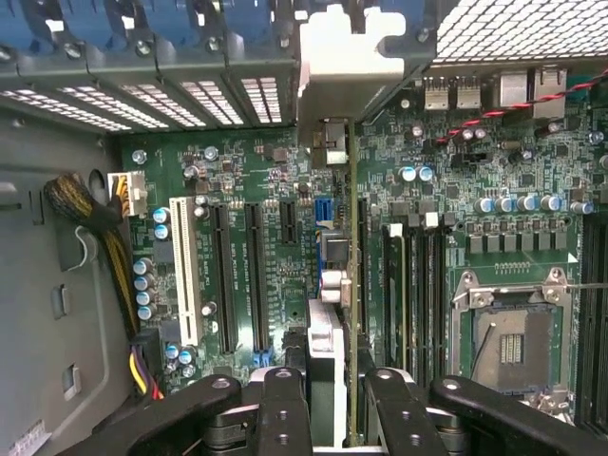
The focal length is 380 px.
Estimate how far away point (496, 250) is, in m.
0.221
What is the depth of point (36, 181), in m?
0.154
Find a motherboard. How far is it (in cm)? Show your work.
Pixel: (469, 242)
Opposite edges: (134, 257), (581, 259)
Span in the image = sqrt((581 - 134)^2 + (259 - 257)^2) = 447 px
Actual span: about 27.3 cm
Distance from the camera = focal length * actual span / span in the image = 380 * 27.3 / 447 = 23.2 cm
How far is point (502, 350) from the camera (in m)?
0.233
